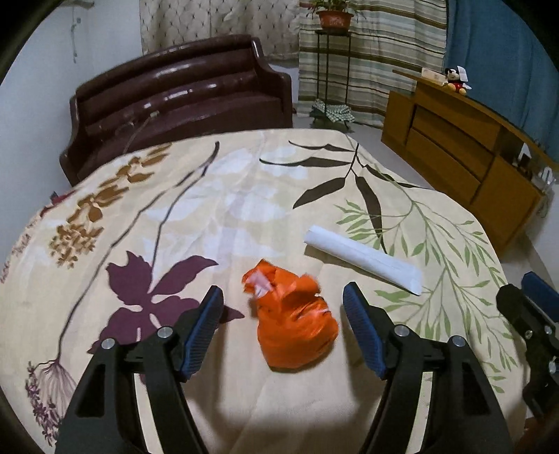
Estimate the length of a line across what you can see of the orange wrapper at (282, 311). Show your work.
Real span: about 3.2 cm
Opposite edges: (258, 324), (317, 295)
Apparent span = sqrt((317 - 258)^2 + (324 - 295)^2) = 66 px
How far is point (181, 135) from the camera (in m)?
1.233
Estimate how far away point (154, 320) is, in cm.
11.9
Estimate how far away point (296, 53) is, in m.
1.577
